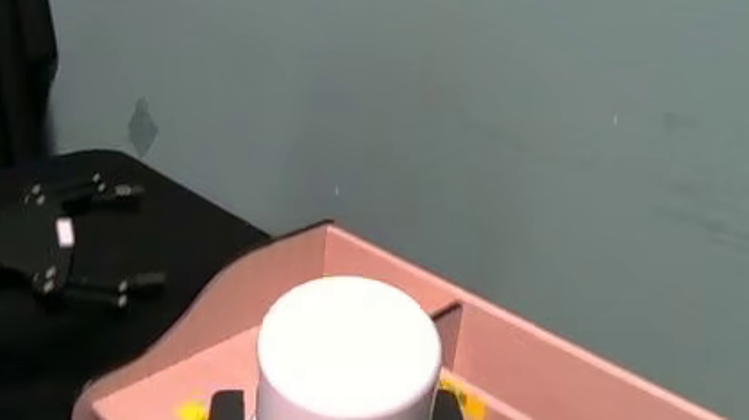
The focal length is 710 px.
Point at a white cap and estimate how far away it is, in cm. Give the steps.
Position in the image: (347, 345)
Endpoints: (260, 381), (435, 386)
Size in the image = √((435 - 260)² + (386 - 381)²) = 175 px
Real size ≈ 3.0 cm
Depth = focal length · real size / size in the image = 710 · 3.0 / 175 = 12.2 cm
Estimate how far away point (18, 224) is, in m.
0.42
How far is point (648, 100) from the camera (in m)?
0.44
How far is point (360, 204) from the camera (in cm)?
64.6
